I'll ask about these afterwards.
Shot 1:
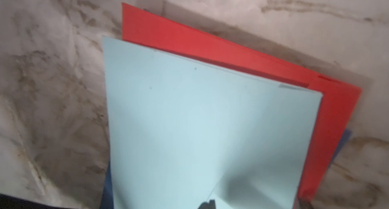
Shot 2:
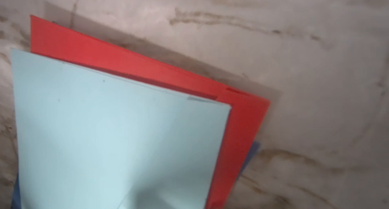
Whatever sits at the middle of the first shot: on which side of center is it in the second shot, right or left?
left
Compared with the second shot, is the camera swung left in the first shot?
yes
